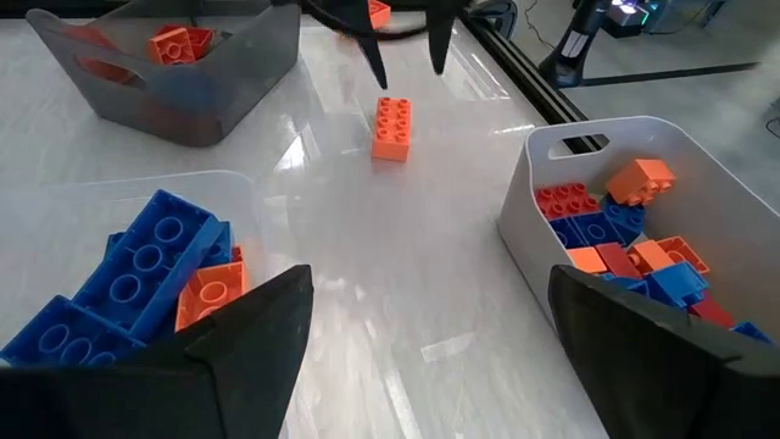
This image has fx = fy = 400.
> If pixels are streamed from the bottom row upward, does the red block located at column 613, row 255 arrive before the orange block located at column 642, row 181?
yes
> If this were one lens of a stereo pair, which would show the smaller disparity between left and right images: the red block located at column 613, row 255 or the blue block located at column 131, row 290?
the red block
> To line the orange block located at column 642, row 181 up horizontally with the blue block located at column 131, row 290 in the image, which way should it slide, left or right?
left
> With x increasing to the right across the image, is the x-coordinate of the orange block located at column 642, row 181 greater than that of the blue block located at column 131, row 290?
yes
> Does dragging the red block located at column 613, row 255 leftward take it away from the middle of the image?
no
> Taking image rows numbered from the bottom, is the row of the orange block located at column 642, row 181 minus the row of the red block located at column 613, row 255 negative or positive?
positive
